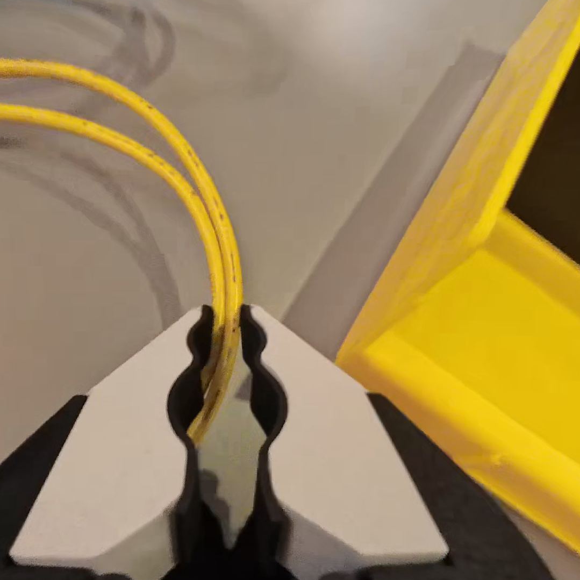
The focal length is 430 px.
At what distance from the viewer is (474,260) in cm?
25.5

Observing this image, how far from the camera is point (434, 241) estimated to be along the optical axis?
15.1cm

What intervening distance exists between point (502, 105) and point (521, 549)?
0.180 m

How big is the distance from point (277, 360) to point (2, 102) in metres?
0.186

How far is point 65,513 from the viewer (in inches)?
2.38

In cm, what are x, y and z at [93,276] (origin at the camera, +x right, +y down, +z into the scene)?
(-8.5, -0.5, 17.8)

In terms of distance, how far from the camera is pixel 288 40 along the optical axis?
0.276 metres

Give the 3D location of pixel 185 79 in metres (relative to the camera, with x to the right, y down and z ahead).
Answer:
(-0.057, -0.105, 0.238)

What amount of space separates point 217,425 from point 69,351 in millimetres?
67

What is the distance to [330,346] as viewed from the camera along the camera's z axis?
0.205 meters

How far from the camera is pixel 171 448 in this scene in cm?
7.5

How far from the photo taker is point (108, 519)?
6.0 cm

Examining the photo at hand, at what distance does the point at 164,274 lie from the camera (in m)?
0.190

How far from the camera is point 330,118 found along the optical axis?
0.863ft

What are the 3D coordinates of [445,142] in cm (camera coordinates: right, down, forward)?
(8.8, -8.2, 28.8)
